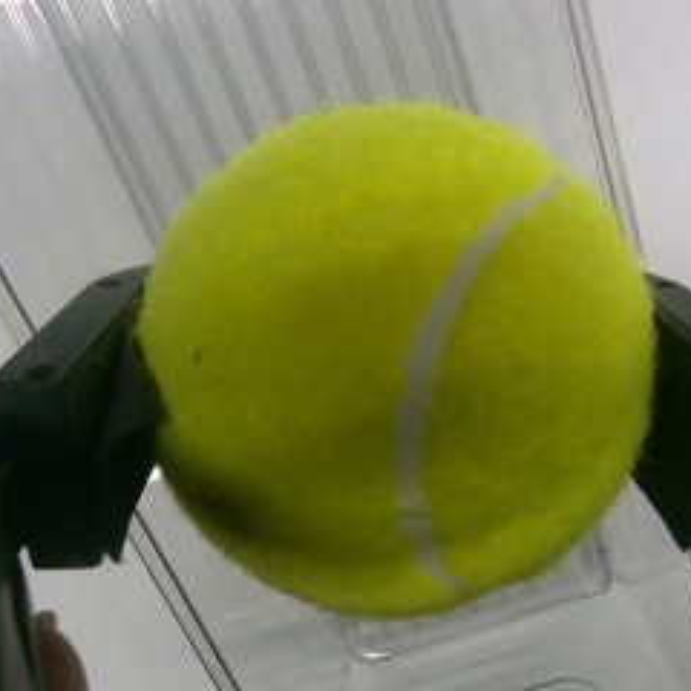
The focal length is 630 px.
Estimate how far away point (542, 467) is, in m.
0.077
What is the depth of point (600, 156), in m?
0.163
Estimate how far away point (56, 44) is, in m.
0.150
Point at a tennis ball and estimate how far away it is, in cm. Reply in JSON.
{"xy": [395, 326], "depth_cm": 7.3}
